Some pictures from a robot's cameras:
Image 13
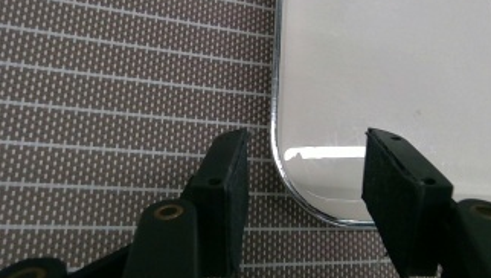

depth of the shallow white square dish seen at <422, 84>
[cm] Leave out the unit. 14.9
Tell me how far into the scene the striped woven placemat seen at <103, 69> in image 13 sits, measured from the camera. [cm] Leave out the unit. 12.0
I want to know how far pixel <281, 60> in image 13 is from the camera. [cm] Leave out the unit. 13.4
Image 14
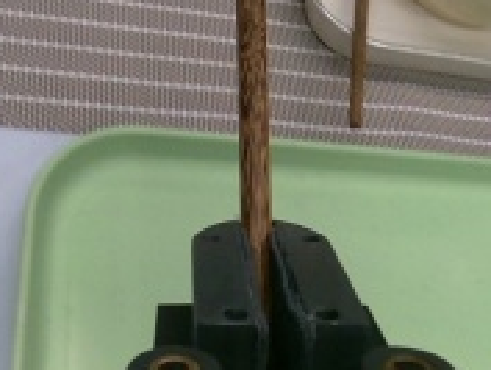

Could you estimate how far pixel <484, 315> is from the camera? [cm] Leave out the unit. 22.0
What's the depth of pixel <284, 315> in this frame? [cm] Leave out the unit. 8.3
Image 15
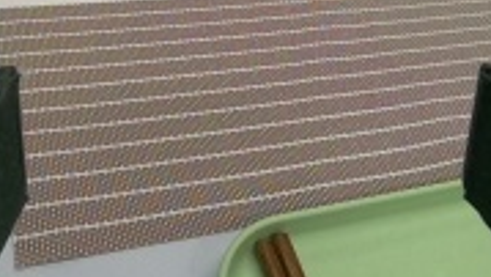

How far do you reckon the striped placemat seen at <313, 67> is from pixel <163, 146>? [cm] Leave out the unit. 10.2
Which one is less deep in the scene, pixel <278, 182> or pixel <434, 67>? pixel <278, 182>
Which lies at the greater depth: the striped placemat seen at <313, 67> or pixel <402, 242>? striped placemat seen at <313, 67>
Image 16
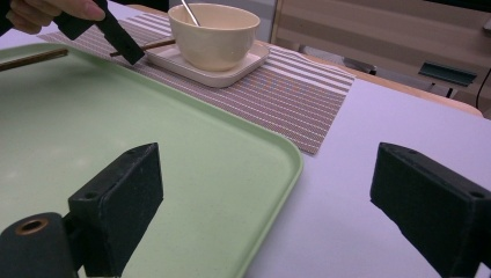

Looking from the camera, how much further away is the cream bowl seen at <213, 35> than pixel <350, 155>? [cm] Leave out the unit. 4.5
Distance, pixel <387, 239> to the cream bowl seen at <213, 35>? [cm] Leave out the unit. 26.4
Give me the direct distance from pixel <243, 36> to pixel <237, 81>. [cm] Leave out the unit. 5.9
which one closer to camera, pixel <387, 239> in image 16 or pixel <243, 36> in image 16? pixel <387, 239> in image 16
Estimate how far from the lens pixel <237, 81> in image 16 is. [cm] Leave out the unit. 34.2
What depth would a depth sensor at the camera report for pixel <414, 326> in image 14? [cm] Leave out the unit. 20.9
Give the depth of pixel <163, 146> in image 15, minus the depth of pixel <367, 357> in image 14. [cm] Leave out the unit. 19.8
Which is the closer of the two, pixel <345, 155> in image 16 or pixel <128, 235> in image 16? pixel <128, 235> in image 16
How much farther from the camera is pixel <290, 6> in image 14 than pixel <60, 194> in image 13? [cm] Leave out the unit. 16.0
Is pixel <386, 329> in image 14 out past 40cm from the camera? No
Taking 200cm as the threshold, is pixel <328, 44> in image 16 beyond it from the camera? No
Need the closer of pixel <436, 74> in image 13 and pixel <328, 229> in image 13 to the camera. pixel <328, 229> in image 13
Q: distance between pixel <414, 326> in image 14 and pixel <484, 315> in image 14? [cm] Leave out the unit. 3.0
